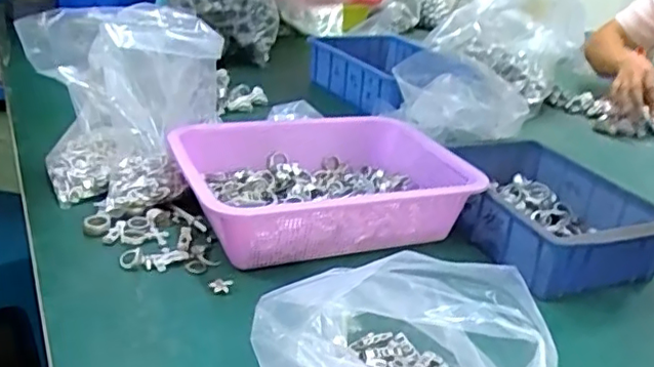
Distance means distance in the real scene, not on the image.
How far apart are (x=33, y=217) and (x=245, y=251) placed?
24.5 centimetres

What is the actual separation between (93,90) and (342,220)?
1.047 ft

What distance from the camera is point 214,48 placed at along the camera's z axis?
2.236 ft

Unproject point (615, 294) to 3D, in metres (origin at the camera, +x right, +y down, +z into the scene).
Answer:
(0.289, 0.111, 0.625)

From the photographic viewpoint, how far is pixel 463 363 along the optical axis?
432 mm

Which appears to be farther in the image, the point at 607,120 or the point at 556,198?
the point at 607,120

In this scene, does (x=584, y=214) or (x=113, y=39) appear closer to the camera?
(x=113, y=39)

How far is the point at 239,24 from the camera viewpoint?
4.168 ft

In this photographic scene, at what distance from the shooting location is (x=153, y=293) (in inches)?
21.30

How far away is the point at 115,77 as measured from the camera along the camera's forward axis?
0.67 m

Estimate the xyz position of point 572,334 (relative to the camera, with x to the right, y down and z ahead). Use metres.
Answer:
(0.220, 0.135, 0.559)

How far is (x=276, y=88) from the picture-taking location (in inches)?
49.58

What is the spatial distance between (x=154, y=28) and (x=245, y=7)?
2.004 feet

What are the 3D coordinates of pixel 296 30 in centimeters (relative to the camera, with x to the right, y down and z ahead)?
(-7.8, -39.3, 160.1)

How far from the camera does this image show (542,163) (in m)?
0.81

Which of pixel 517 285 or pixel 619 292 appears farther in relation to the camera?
pixel 619 292

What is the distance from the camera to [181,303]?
0.53 meters

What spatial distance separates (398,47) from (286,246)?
0.82 m

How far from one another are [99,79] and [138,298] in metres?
0.28

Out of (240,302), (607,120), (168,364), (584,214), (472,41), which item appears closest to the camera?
(168,364)

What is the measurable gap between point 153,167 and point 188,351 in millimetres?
268

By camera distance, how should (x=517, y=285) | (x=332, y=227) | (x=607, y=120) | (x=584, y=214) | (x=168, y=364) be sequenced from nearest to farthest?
(x=517, y=285) → (x=168, y=364) → (x=332, y=227) → (x=584, y=214) → (x=607, y=120)

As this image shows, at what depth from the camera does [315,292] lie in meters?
0.41
